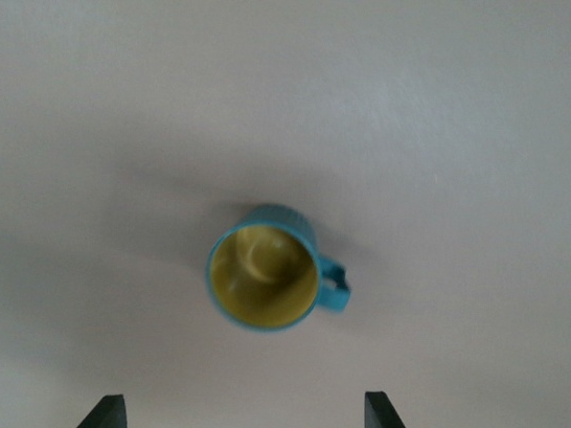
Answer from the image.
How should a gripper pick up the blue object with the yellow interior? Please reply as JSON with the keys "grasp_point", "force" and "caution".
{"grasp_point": "the rim or the handle", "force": "gentle but firm", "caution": "keep it upright and avoid knocking it against the surface"}
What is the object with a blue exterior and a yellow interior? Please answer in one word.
Mug
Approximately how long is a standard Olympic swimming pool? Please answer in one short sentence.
A standard Olympic swimming pool is 50 metres long.
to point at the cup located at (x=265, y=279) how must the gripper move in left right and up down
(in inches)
right 0.2 inches, then up 0.5 inches
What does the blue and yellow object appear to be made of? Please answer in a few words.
Glazed ceramic or smooth plastic
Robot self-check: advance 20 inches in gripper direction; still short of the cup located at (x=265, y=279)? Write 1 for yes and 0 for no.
0
